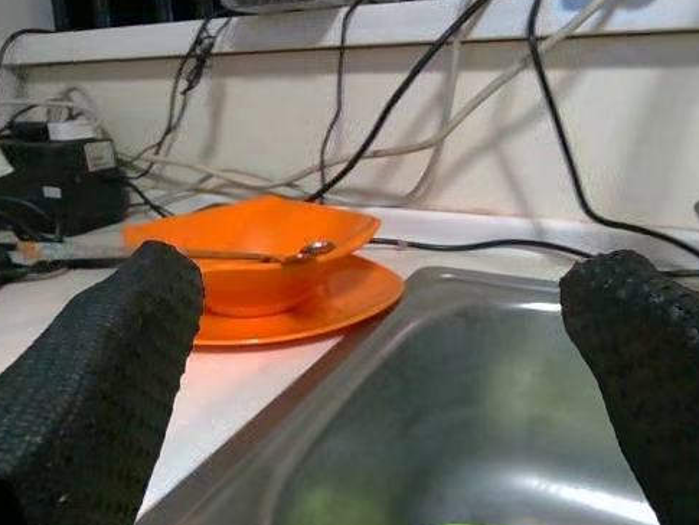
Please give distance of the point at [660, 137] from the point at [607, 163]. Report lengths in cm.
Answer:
4.7cm
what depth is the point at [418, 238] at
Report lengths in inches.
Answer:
23.4in.
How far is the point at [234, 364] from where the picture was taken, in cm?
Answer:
It's 38.3cm away.
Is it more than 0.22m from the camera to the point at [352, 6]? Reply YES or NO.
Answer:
YES
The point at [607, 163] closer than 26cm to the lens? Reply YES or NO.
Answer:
NO
